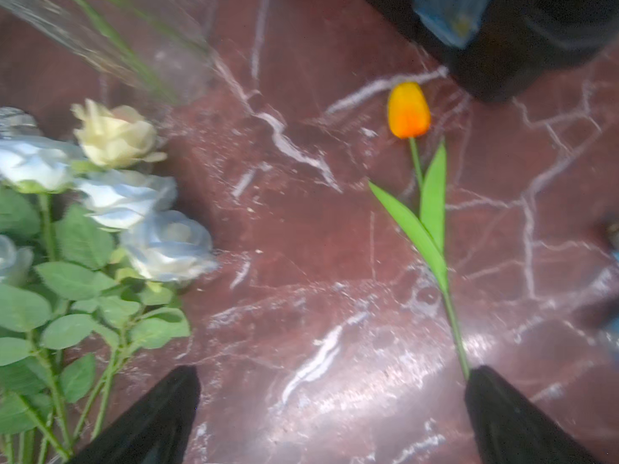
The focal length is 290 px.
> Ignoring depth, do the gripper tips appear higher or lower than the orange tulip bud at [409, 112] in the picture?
Lower
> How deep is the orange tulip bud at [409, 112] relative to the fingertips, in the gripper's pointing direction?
Approximately 7.5in
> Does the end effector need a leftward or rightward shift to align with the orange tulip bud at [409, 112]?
Right
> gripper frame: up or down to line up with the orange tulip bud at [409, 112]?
Up
